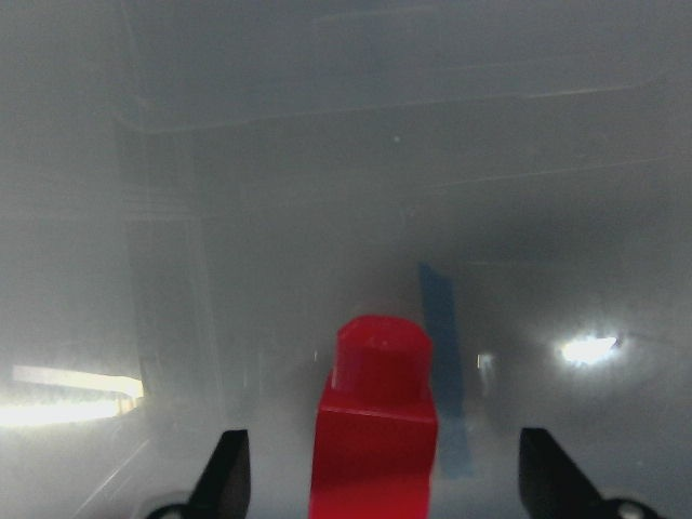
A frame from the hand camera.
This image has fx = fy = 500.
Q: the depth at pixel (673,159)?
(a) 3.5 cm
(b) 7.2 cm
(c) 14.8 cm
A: (c) 14.8 cm
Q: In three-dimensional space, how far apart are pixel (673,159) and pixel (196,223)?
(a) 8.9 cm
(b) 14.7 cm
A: (b) 14.7 cm
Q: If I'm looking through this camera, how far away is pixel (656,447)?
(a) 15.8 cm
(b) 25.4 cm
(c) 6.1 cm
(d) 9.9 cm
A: (a) 15.8 cm
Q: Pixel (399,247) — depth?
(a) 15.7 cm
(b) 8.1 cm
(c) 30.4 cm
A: (a) 15.7 cm
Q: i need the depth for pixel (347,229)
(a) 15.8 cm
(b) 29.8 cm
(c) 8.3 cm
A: (a) 15.8 cm
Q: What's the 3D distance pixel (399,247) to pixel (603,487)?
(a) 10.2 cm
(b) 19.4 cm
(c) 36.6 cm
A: (a) 10.2 cm
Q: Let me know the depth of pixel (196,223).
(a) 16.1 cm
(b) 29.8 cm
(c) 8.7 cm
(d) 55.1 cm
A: (a) 16.1 cm
